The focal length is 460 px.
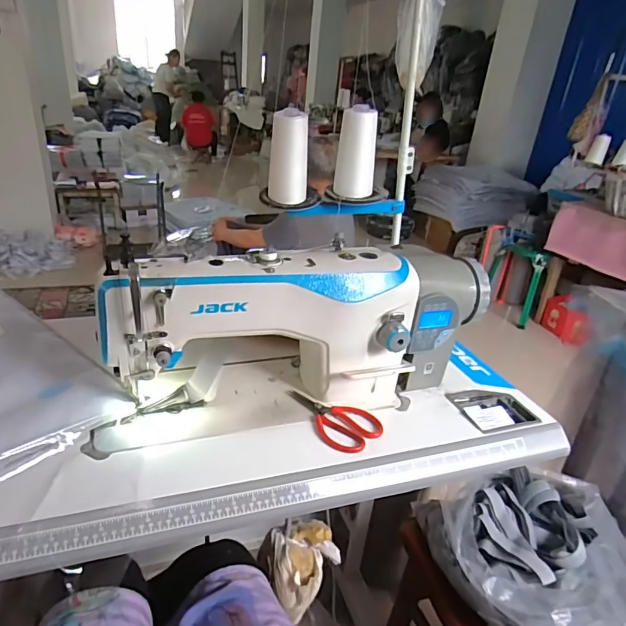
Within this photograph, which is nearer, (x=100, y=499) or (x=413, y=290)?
(x=100, y=499)

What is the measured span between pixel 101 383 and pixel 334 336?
0.368m

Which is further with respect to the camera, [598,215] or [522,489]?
[598,215]

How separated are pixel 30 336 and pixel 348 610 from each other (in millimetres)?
975

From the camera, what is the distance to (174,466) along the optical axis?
590mm

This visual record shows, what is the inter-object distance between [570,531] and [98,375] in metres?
0.800

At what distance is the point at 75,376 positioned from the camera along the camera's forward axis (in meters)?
0.701

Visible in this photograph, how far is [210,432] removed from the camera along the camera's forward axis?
2.145 ft

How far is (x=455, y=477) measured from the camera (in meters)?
0.864

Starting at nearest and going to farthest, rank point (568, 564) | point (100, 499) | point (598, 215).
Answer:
point (100, 499)
point (568, 564)
point (598, 215)

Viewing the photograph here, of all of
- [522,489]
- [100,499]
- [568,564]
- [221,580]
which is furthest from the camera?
[522,489]

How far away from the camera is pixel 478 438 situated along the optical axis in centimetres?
70.4

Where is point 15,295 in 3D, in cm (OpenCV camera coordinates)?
(-64.5, -3.8, 96.4)

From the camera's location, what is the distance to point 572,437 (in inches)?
37.86

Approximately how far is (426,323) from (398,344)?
68 mm

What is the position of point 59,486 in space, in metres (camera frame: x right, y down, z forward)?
(-0.305, 0.209, 0.533)

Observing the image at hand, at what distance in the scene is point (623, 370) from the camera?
2.966 feet

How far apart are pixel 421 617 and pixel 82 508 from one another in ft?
2.580

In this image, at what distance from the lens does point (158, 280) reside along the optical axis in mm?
566

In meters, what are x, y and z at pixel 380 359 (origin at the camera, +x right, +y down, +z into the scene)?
(0.103, 0.074, 0.723)

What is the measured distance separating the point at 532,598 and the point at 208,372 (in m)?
0.598

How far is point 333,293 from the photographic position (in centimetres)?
64.9

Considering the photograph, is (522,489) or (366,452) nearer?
(366,452)
